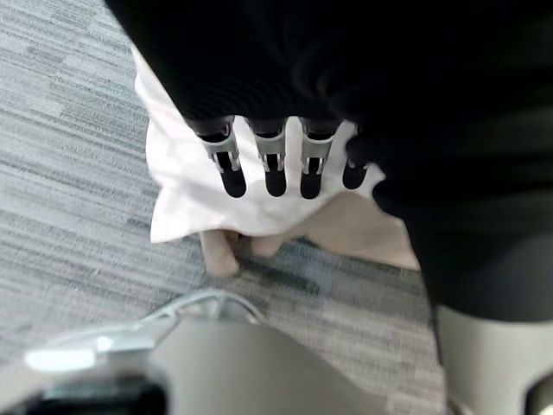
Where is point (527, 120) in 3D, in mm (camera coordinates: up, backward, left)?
(18, -50, -47)

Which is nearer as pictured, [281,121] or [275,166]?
[281,121]

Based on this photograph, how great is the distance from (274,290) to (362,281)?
0.700ft

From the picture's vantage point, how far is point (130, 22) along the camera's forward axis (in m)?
0.061

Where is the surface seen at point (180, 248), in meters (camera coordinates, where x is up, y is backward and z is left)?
(-0.068, -0.542, 0.215)

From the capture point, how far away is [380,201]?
77mm

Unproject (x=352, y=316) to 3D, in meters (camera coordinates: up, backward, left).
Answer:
(-0.232, -0.601, -0.157)

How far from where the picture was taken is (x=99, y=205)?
51.6 centimetres

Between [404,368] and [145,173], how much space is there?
720mm

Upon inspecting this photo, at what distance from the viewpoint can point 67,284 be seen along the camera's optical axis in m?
0.484

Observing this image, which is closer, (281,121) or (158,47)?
(158,47)

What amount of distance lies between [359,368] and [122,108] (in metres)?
0.759

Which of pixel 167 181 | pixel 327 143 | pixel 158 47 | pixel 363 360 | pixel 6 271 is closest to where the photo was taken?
pixel 158 47

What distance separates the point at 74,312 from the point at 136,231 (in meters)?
0.176

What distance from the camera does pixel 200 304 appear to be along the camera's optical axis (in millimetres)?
537

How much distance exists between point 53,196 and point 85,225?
0.259ft

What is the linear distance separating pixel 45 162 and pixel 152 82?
0.473 m

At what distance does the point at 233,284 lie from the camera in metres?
0.558

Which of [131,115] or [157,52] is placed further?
[131,115]

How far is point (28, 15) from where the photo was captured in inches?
21.09

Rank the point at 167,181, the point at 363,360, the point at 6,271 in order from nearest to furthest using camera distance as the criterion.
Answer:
1. the point at 167,181
2. the point at 6,271
3. the point at 363,360

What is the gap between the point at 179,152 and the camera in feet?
0.750

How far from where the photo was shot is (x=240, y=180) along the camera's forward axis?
0.553 ft
